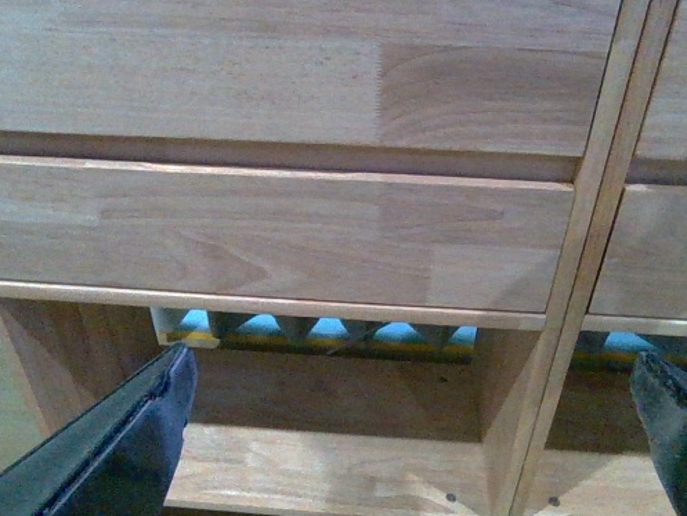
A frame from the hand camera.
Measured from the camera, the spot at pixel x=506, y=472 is 0.644m away.
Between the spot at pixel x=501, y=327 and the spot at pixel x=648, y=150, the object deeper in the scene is the spot at pixel x=501, y=327.
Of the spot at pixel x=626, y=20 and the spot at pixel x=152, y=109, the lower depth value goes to the spot at pixel x=626, y=20.
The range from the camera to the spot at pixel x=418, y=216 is 0.454m.
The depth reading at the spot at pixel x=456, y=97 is 0.397m.
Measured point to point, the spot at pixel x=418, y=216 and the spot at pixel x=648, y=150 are 0.183m apart.
